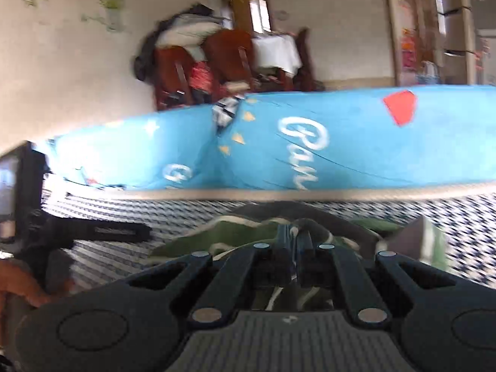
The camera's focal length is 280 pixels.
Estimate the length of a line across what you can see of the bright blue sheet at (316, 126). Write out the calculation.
Physical size ≈ 17.6 cm
Edge pixels: (315, 93), (319, 189)
Size in the image = sqrt((319 - 315)^2 + (189 - 93)^2) = 96 px
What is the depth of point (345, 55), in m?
3.89
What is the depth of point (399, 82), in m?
3.96
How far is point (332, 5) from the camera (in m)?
3.63
